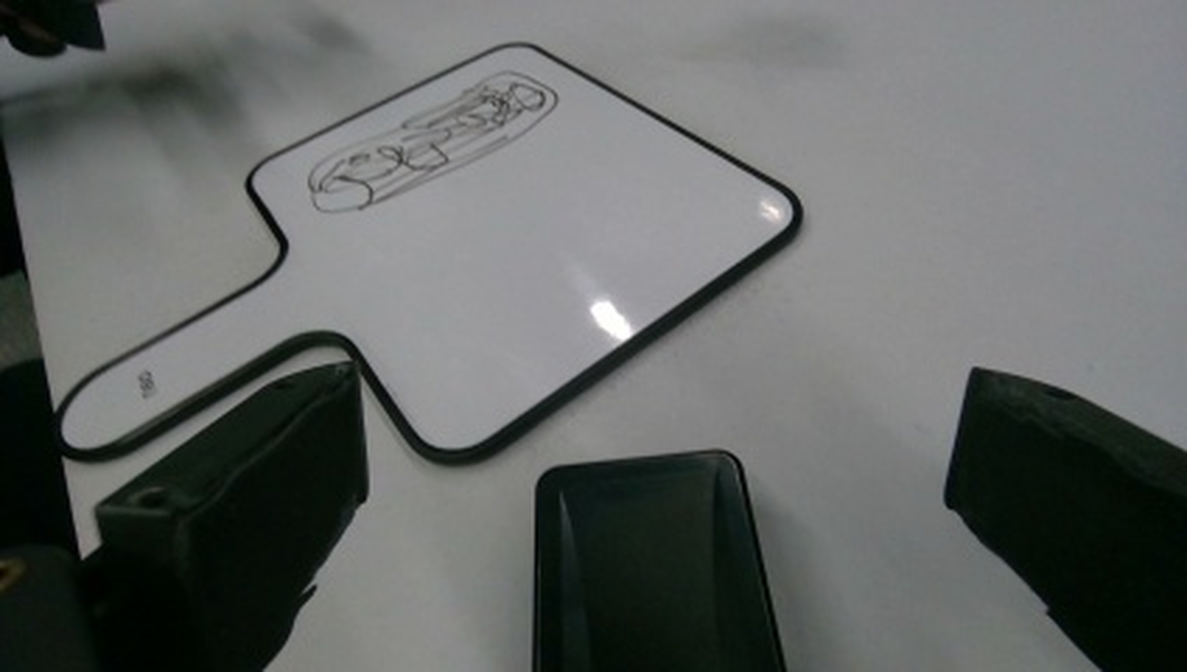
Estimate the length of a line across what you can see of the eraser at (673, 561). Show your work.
True size ≈ 4.7 cm
Endpoints: (536, 561), (762, 561)
Size in the image = 762 − 536 = 226 px
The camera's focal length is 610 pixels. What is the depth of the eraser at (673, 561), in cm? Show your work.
Distance = focal length × true size / size in the image = 610 × 4.7 / 226 = 12.7 cm
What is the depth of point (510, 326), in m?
0.202
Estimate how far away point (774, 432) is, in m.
0.170
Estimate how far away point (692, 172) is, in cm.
23.7
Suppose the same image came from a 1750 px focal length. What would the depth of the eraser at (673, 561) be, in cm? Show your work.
Distance = focal length × true size / size in the image = 1750 × 4.7 / 226 = 36.4 cm
